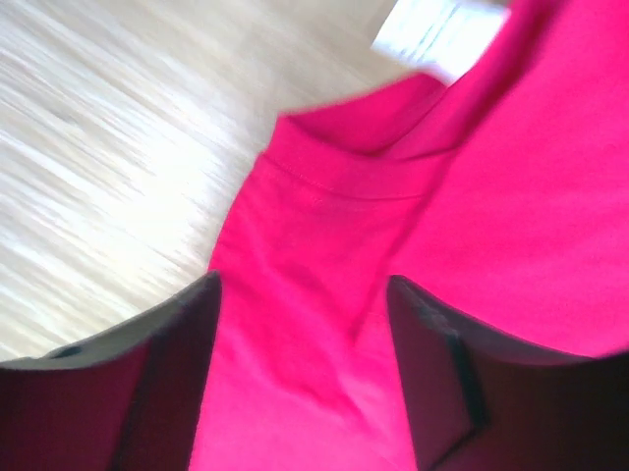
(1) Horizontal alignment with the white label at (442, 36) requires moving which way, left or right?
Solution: My answer: right.
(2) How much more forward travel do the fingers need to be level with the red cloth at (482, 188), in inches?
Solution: Roughly 2.1 in ahead of the tips.
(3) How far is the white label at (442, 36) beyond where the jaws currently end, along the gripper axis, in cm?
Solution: 9.4 cm forward.
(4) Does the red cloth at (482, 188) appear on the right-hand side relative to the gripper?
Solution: yes
